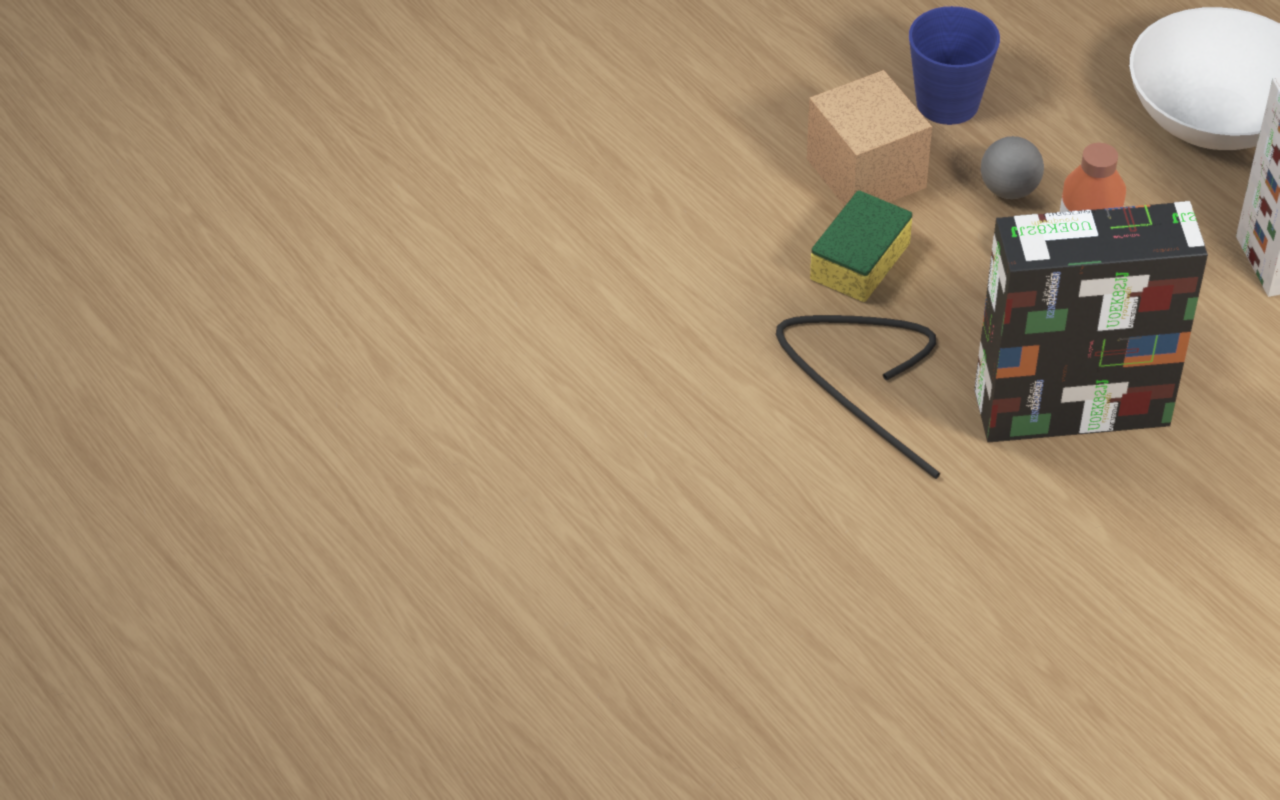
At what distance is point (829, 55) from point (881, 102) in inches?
6.84

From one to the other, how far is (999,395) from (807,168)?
364mm

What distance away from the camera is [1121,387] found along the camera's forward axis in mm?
2111

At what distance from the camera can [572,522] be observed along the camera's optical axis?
6.898 ft

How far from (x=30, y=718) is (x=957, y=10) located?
1.055m

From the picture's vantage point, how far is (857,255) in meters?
2.237

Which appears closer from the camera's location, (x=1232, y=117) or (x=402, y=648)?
(x=402, y=648)

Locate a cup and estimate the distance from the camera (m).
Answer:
(951, 62), 2.418 m

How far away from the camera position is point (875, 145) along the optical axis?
7.449 feet

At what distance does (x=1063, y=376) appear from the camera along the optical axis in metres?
2.093

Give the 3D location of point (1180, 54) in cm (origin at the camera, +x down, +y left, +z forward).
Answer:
(-32.7, -51.1, 242.3)

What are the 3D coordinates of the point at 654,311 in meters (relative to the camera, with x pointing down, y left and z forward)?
(-0.078, -0.013, 2.252)

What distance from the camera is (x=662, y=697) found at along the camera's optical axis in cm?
199.0

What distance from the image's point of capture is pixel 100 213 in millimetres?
2343

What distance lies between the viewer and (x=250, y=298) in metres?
2.271

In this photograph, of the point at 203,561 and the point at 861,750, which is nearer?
the point at 861,750

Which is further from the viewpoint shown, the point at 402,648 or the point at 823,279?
the point at 823,279

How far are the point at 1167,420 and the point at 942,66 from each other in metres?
0.404
